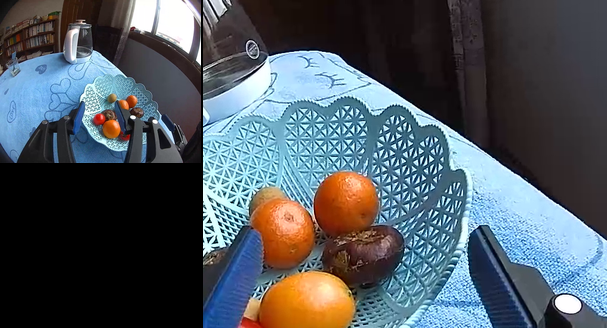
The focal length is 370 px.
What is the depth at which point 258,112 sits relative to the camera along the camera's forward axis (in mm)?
389

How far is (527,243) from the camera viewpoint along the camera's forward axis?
0.186 m

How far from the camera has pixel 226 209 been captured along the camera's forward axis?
0.788 feet

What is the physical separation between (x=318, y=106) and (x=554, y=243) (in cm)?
18.0

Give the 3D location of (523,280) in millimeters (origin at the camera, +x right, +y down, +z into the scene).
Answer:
(31, 30, 88)

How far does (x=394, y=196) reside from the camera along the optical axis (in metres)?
0.222

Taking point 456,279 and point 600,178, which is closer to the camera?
point 456,279

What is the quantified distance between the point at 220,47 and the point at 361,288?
1.130ft

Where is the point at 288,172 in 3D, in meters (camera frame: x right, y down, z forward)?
(-0.084, 0.007, 0.257)

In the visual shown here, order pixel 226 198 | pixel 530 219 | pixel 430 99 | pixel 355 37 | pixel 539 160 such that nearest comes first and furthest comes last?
1. pixel 530 219
2. pixel 226 198
3. pixel 539 160
4. pixel 430 99
5. pixel 355 37

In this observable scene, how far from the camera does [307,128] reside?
258mm

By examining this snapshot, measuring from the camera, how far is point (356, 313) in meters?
0.170

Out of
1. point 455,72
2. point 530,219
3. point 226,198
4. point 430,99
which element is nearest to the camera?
point 530,219

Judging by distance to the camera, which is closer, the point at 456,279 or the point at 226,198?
the point at 456,279

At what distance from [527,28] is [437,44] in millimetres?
328

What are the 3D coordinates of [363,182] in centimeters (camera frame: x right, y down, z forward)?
(-2.3, 1.1, 20.7)

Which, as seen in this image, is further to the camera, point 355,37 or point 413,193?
point 355,37

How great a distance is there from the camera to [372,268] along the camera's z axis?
167 millimetres

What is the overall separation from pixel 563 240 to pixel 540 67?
773 millimetres

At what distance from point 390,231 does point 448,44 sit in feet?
3.163

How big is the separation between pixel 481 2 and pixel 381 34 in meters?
0.418

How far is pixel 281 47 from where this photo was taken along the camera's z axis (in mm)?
1764

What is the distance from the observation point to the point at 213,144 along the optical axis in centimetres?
24.4
